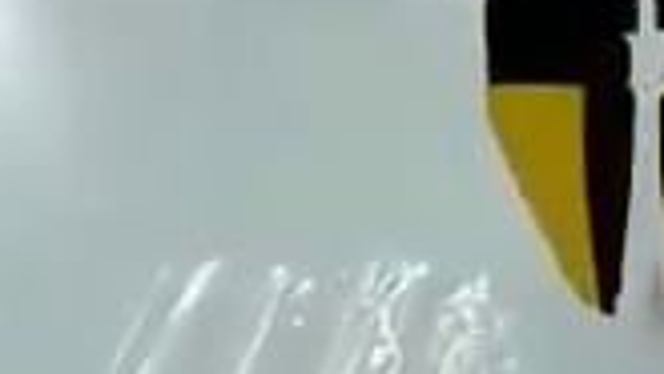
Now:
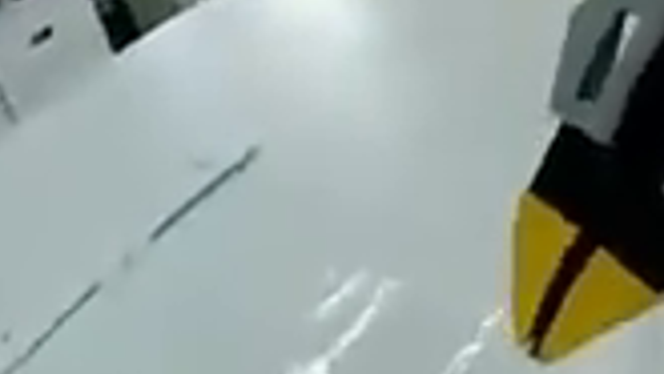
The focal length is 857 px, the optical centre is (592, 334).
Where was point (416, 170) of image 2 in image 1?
[44, 143]
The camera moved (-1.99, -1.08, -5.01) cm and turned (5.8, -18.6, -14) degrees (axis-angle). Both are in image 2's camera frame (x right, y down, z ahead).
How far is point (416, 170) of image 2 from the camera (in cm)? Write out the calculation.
Same point in image 1: (44, 143)
Lens distortion: too large to triangulate
Estimated depth ≈ 51.9 cm
